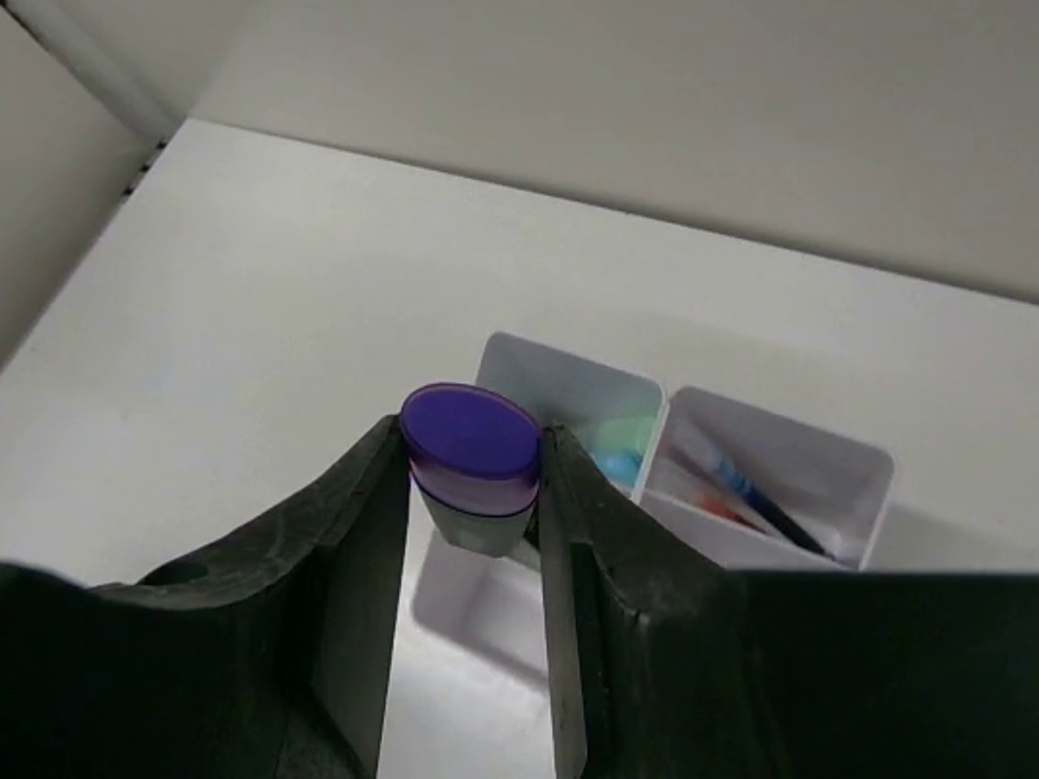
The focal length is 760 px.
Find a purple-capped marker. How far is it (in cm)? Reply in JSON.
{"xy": [475, 442], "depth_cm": 13.6}
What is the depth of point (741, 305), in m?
0.49
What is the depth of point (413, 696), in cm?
43.4
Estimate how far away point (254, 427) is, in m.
0.56
